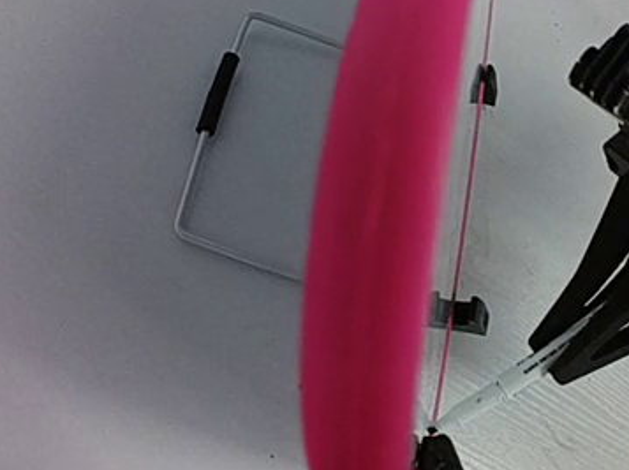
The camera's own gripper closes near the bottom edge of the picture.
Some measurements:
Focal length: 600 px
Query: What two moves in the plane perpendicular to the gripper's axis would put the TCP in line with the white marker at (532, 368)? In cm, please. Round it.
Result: right 5 centimeters and down 8 centimeters
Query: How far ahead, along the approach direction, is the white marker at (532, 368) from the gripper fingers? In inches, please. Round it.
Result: about 4 inches
